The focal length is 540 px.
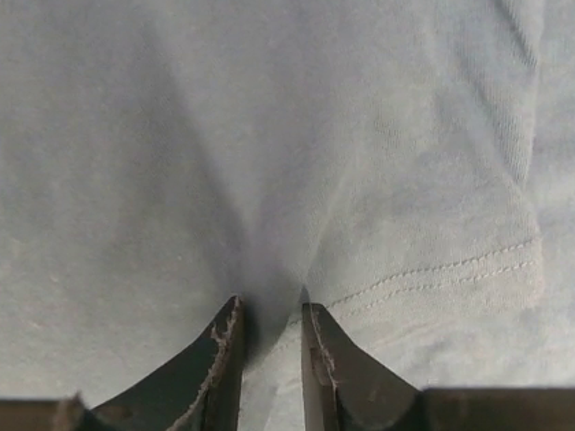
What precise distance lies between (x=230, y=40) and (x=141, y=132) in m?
0.030

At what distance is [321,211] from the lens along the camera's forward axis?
5.55 inches

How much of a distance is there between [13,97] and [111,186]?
29 millimetres

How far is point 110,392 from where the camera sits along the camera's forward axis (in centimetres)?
16.4

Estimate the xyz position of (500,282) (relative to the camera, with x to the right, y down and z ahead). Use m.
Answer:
(0.063, 0.020, 0.158)

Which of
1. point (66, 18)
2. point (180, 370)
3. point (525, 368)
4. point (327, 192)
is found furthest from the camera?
point (525, 368)

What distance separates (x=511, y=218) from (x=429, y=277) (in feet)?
0.091

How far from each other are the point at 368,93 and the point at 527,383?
123 mm

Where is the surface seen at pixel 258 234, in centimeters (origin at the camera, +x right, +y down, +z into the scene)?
(-0.8, 0.5, 14.2)

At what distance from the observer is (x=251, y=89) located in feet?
0.412

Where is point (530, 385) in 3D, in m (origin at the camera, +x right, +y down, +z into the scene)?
(0.086, 0.060, 0.186)

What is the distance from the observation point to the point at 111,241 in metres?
0.139

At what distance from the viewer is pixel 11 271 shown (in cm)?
14.0

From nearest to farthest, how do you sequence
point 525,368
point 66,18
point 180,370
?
point 180,370 < point 66,18 < point 525,368

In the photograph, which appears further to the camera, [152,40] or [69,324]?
[69,324]

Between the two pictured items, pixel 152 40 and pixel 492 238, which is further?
pixel 492 238

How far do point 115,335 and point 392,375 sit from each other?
94mm

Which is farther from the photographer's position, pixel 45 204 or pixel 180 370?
pixel 45 204

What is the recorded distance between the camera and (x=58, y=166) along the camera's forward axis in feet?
0.419

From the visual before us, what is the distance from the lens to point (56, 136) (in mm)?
124

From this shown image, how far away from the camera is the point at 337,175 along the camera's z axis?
13.8cm

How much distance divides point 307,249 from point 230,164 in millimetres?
31

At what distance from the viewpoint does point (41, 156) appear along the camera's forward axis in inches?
4.97
